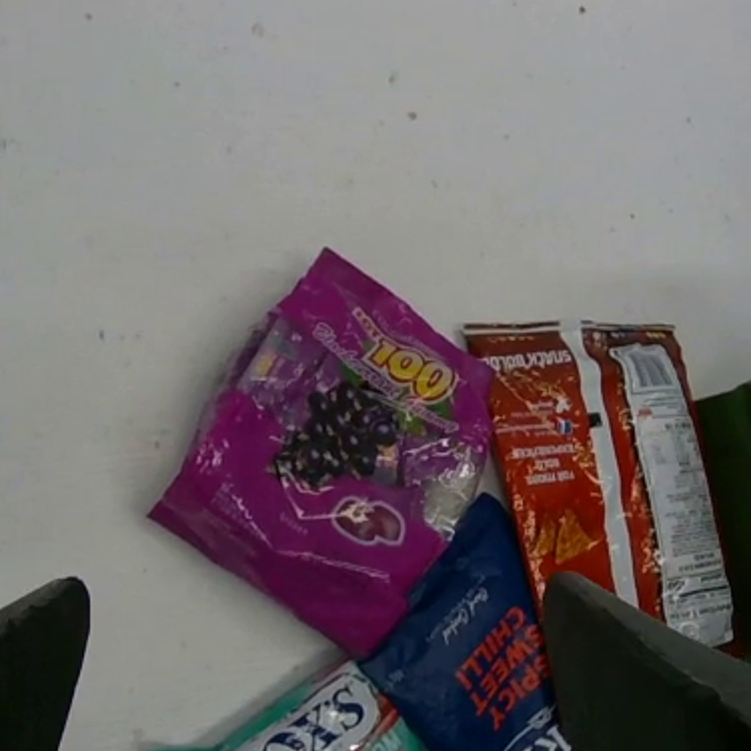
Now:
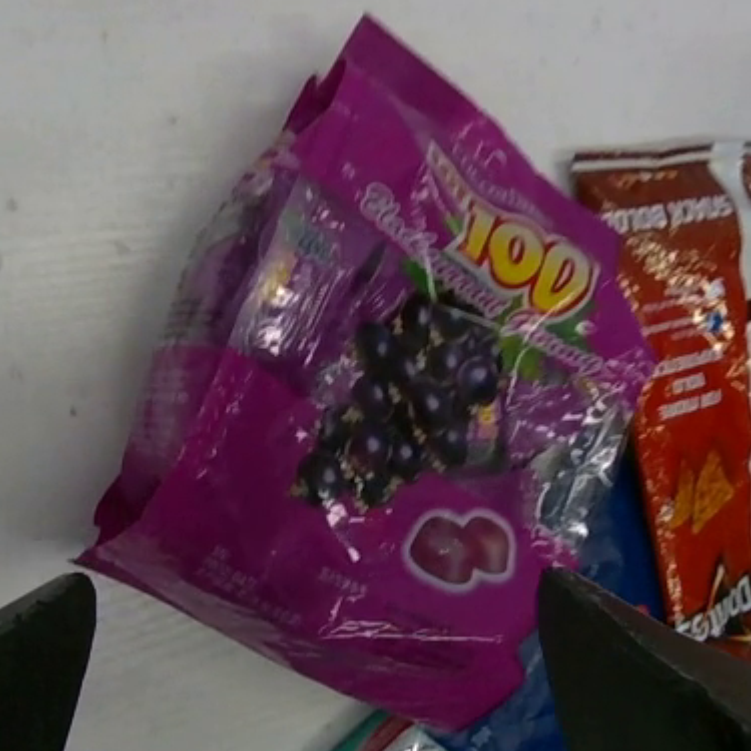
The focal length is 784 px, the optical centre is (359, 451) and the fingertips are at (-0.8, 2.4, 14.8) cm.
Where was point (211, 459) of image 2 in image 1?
[223, 443]
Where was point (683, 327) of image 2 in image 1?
[542, 429]
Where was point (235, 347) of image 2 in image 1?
[240, 390]
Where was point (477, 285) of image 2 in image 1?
[381, 379]
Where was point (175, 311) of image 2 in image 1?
[214, 385]
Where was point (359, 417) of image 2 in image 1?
[307, 438]
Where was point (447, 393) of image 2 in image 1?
[363, 436]
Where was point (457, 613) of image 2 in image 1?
[363, 557]
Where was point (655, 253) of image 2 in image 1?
[519, 383]
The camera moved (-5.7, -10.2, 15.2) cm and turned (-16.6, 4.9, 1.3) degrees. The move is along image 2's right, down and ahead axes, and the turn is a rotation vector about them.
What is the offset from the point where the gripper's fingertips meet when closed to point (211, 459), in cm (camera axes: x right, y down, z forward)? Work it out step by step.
Same point in image 1: (223, 443)
Lens distortion: small
Without the rotation = (223, 443) rotated by (16.6, -4.9, -1.3) degrees = (141, 210)
Shift in y = 210 - 459 = -249 px
Pixels from centre = 210 - 451 = -241 px
Depth = (focal length * move down - pixels from centre * move ahead) / shift = (784 * (-10.2) - (-241) * 15.2) / (-249) = (-7996.8 - (-3663.2)) / (-249) = -4333.6 / (-249) = 17.4 cm
Right of the camera = (x - centre x) * depth / focal length = (211 - 359) * 17.4 / 784 = -3.3 cm
Down from the camera = (y - centre y) * depth / focal length = (459 - 451) * 17.4 / 784 = 0.2 cm
From the fingertips = (right, down, depth) - fingertips = (-3.3, 0.2, 17.4) - (-0.8, 2.4, 14.8) = (-2.5, -2.2, 2.6) cm
Is that point where the fingertips would close? no
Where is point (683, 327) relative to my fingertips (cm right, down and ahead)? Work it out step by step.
Same point in image 1: (542, 429)
Lens distortion: small
Without the rotation = (542, 429) rotated by (16.6, -4.9, -1.3) degrees = (477, 192)
Shift in x = 477 - 683 = -206 px
Pixels from centre = 477 - 359 = 118 px
Depth = (focal length * move right - pixels from centre * move ahead) / shift = (784 * (-5.7) - 118 * 15.2) / (-206) = (-4468.8 - 1793.6) / (-206) = -6262.4 / (-206) = 30.4 cm
Right of the camera = (x - centre x) * depth / focal length = (683 - 359) * 30.4 / 784 = 12.6 cm
Down from the camera = (y - centre y) * depth / focal length = (327 - 451) * 30.4 / 784 = -4.8 cm
From the fingertips = (right, down, depth) - fingertips = (12.6, -4.8, 30.4) - (-0.8, 2.4, 14.8) = (13.4, -7.2, 15.6) cm
Is that point where the fingertips would close? no
